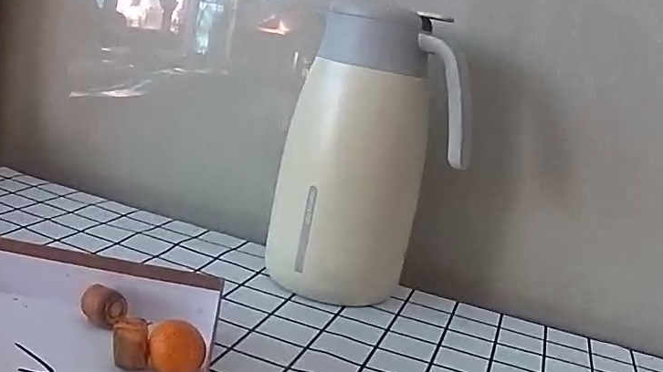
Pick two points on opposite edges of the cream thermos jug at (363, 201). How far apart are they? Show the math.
True size: about 26.8 cm
Opposite edges: (338, 304), (411, 11)
Size in pixels = sqrt((411 - 338)^2 + (304 - 11)^2) = 302 px
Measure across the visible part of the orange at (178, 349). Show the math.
True size: about 3.7 cm
Opposite edges: (149, 349), (205, 349)
Size in pixels = 205 - 149 = 56 px
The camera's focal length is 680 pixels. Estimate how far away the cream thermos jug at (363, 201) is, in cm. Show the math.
Distance = focal length * true size / size in pixels = 680 * 26.8 / 302 = 60.3 cm
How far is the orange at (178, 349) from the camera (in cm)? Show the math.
Distance = focal length * true size / size in pixels = 680 * 3.7 / 56 = 44.9 cm
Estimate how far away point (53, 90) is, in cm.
84.4
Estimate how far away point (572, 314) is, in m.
0.677
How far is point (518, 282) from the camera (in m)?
0.692
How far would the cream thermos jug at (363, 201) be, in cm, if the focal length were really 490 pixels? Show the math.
Distance = focal length * true size / size in pixels = 490 * 26.8 / 302 = 43.5 cm
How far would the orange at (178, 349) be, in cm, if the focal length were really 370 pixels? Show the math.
Distance = focal length * true size / size in pixels = 370 * 3.7 / 56 = 24.4 cm
